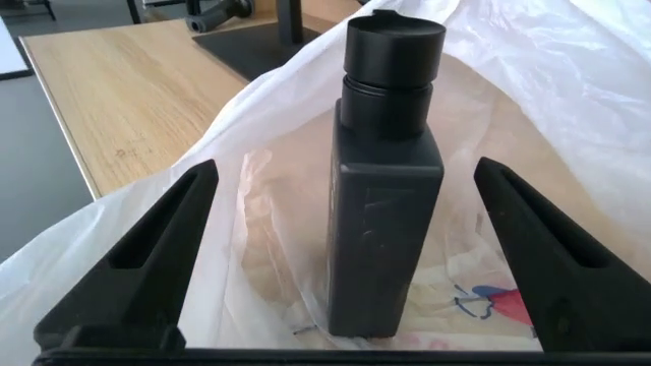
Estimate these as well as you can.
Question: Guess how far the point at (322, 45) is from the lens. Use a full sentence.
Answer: The point at (322, 45) lies at roughly 17.5 cm from the camera.

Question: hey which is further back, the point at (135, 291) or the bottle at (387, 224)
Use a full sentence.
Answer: In terms of distance to the camera, between the point at (135, 291) and the bottle at (387, 224) the larger belongs to the bottle at (387, 224).

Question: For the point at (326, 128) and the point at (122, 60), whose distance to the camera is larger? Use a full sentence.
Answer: Of the point at (326, 128) and the point at (122, 60), the camera is farther from the point at (122, 60).

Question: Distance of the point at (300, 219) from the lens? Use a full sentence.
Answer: The depth of the point at (300, 219) is 21.1 cm.

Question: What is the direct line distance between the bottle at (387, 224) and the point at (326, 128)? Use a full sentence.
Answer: From the bottle at (387, 224) to the point at (326, 128) it is 12.3 cm.

